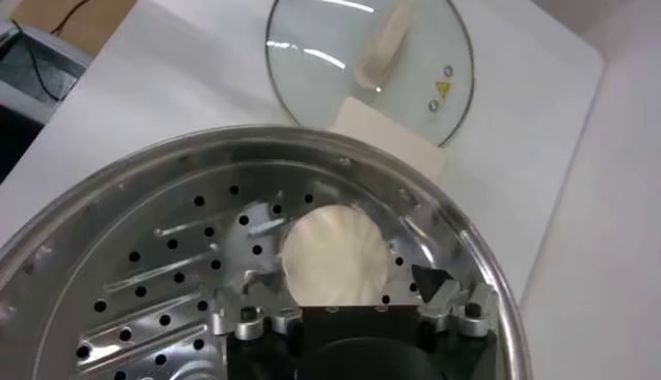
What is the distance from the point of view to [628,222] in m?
0.39

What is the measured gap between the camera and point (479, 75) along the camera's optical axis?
471 mm

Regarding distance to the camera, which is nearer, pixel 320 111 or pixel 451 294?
pixel 451 294

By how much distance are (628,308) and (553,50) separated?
370mm

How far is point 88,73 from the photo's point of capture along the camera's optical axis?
36.9 cm

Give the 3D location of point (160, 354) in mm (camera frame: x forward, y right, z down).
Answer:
(221, -113, 104)

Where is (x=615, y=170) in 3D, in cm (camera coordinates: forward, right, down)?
(43.3, 36.2, -3.3)

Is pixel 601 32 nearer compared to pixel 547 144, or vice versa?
pixel 547 144

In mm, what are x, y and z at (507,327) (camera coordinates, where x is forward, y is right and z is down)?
(200, 103, 78)

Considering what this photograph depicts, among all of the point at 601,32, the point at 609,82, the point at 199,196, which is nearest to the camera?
the point at 199,196

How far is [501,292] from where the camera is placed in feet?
0.67

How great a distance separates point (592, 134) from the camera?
493mm

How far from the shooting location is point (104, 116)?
0.37 meters

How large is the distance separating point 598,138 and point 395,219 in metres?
0.41

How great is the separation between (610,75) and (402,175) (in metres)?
0.53

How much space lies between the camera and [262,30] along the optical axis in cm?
41.6

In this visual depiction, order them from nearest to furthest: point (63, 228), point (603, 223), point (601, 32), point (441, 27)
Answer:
point (63, 228) < point (603, 223) < point (441, 27) < point (601, 32)

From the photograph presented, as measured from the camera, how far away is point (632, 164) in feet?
1.36

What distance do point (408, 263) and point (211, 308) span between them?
0.15m

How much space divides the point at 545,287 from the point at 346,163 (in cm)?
37.8

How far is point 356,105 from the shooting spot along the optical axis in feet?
0.74

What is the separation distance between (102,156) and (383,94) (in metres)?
0.33

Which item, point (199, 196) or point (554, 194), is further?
point (554, 194)
